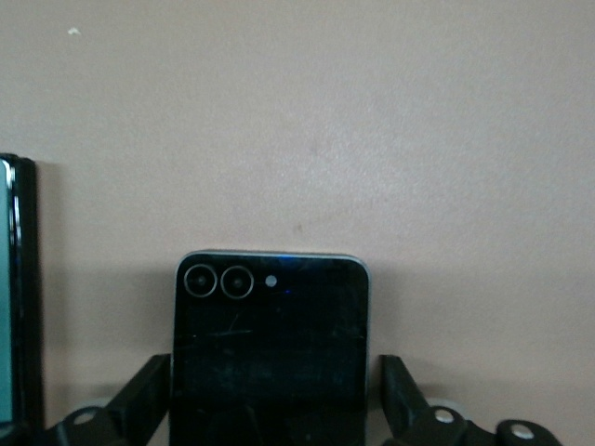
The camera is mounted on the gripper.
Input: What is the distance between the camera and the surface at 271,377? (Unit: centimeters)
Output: 13.0 cm.
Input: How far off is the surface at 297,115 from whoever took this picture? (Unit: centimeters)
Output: Approximately 14.7 cm.
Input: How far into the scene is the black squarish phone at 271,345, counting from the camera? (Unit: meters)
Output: 0.131 m.
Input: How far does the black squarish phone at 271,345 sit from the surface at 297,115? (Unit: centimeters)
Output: Looks like 9.0 cm.
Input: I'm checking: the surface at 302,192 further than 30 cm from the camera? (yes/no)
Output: No
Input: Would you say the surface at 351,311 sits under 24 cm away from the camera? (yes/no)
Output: Yes
